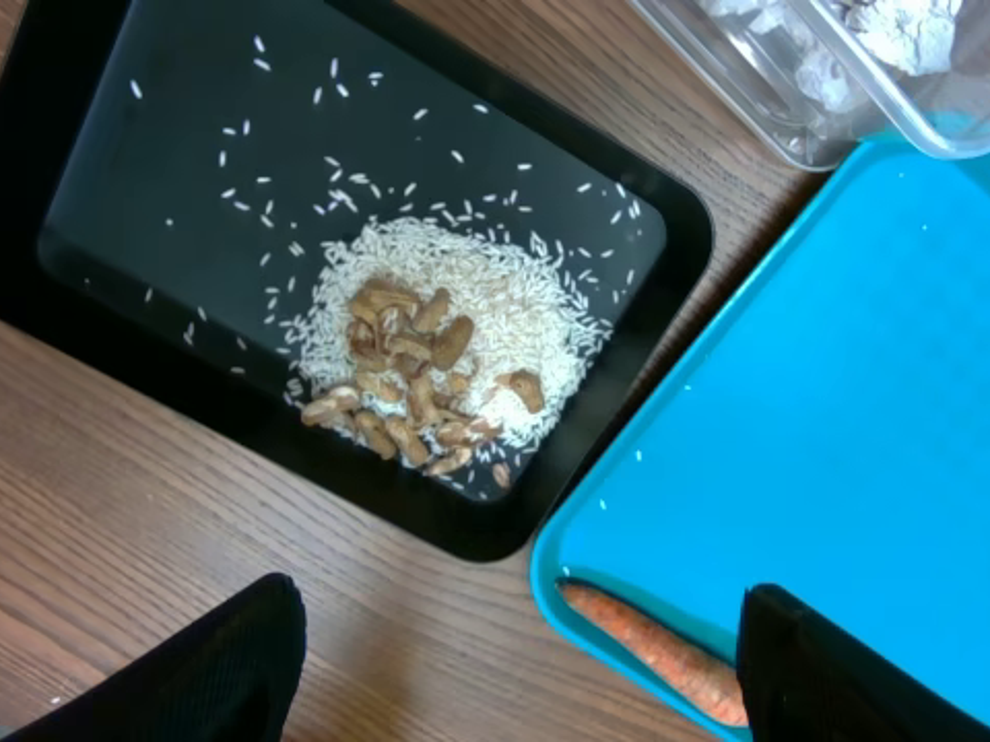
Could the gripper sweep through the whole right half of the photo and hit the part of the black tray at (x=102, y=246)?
no
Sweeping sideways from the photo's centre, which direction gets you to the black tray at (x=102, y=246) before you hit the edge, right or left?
left
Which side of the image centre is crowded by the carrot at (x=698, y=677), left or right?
right
